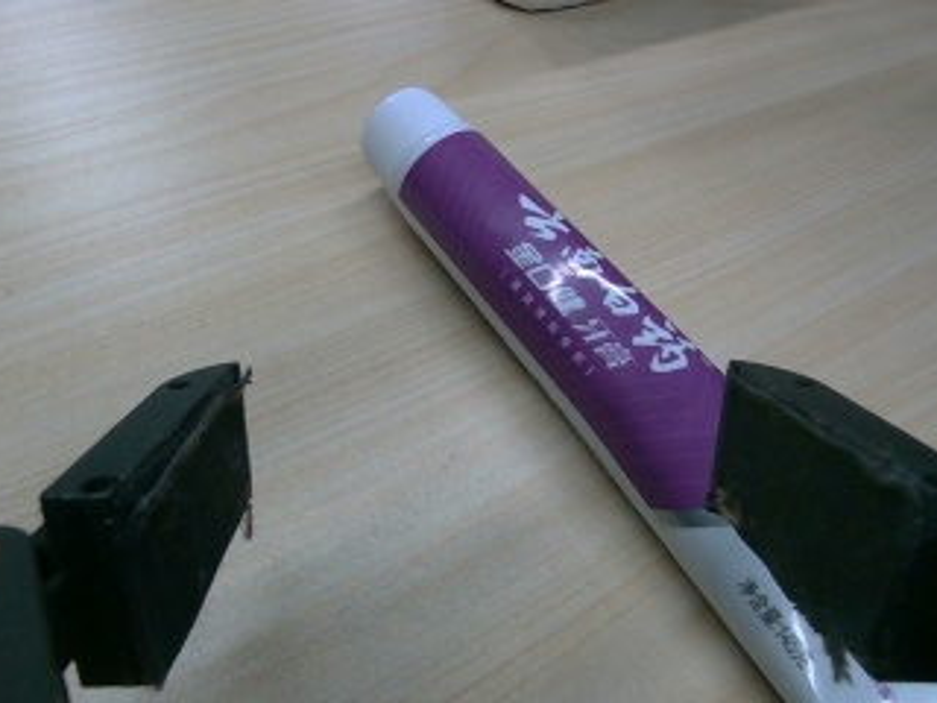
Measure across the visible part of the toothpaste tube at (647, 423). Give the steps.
Real size ≈ 3.1 cm
Endpoints: (602, 462), (713, 366)
Size in pixels = √((713 - 602)² + (462 - 366)²) = 147 px
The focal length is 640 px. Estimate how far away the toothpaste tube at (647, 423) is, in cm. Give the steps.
Distance = focal length × real size / size in pixels = 640 × 3.1 / 147 = 13.5 cm
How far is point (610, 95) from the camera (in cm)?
23.5
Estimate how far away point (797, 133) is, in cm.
23.6
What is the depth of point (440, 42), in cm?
24.4
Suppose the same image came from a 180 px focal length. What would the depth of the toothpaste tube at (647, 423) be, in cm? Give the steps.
Distance = focal length × real size / size in pixels = 180 × 3.1 / 147 = 3.8 cm
